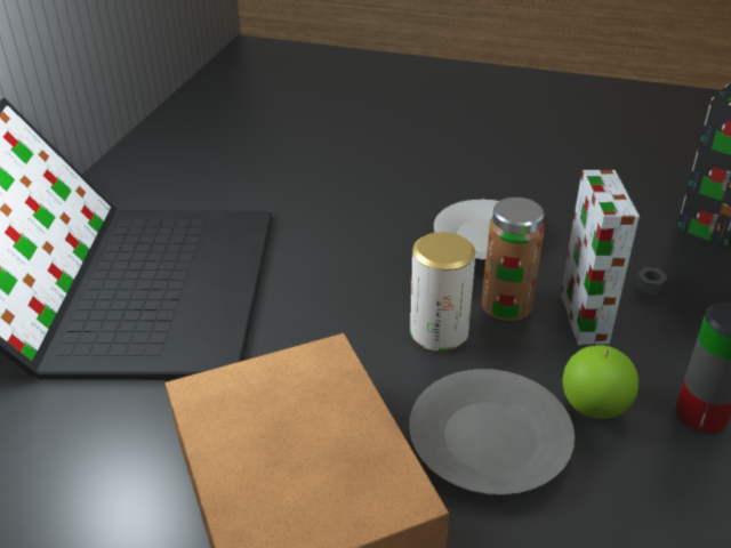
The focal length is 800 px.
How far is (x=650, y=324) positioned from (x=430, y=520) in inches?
16.82

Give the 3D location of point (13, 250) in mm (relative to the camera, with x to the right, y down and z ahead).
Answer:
(-388, -26, 911)

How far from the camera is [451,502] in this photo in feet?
2.405

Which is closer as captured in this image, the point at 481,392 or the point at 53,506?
the point at 53,506

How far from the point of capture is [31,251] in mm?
935

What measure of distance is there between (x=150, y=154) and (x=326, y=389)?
2.143 ft

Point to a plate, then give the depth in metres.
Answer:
(491, 432), 0.794 metres

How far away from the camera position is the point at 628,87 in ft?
4.768

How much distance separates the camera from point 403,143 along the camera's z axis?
1.284 meters

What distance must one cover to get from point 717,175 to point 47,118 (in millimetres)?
891

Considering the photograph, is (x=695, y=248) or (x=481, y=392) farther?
(x=695, y=248)

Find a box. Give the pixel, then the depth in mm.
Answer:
(729,161), 990 mm

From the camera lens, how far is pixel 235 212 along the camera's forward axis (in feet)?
3.616

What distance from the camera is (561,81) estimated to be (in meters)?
1.473

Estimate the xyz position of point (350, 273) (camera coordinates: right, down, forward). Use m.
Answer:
(-0.019, -0.001, 1.011)

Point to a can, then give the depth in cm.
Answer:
(441, 290), 83.7 cm

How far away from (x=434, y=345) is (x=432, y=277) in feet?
0.303

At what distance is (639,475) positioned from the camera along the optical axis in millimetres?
753

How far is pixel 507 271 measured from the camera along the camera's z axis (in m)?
0.884
